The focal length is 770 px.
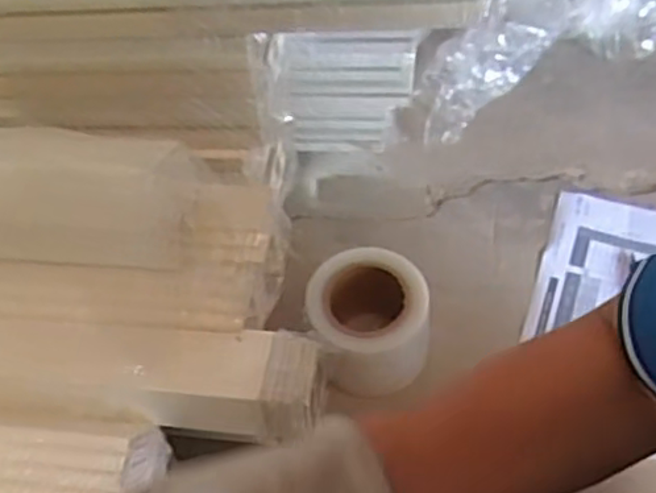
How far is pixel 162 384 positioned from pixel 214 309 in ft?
0.226

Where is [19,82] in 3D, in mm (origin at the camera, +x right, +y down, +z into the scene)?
(-268, -142, 644)

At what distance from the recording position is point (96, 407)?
571 mm

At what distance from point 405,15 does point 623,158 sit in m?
0.489

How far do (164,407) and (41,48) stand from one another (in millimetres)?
306

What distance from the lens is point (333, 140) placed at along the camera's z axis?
93.7 cm

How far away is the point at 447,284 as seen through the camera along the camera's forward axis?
2.852 ft

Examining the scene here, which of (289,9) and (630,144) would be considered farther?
(630,144)

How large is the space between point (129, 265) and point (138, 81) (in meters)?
0.155

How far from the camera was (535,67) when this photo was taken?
99.3cm

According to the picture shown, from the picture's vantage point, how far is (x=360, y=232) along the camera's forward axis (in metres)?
0.924

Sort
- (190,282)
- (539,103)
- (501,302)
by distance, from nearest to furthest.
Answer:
(190,282) → (501,302) → (539,103)

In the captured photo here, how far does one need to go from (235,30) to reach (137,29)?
0.256 feet

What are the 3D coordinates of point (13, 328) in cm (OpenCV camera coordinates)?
(-24.5, 6.4, 58.7)

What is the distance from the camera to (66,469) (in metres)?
0.531

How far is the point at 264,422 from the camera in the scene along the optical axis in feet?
1.864

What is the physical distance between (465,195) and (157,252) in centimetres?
45.9

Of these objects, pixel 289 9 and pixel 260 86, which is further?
pixel 260 86

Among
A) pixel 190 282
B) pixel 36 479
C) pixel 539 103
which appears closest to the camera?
pixel 36 479

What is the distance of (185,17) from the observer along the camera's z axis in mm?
556

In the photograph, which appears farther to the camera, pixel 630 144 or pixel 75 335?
pixel 630 144

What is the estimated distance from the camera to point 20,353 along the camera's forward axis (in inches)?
22.94

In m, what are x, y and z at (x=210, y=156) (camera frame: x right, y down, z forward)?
(-0.104, -0.079, 0.665)
